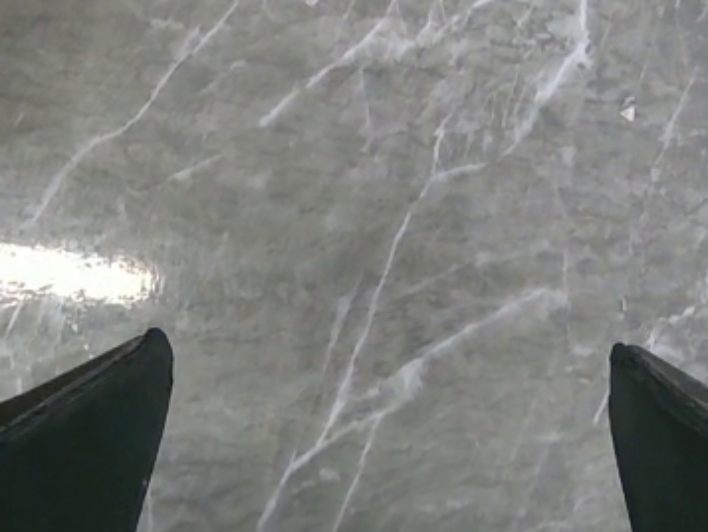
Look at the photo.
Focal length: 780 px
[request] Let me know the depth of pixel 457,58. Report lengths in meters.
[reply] 0.380
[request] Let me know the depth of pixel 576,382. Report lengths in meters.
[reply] 0.375
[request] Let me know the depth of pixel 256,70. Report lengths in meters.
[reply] 0.351
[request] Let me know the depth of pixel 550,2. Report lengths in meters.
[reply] 0.400
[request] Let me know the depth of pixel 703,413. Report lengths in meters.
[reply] 0.102
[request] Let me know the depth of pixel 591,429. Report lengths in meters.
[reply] 0.374
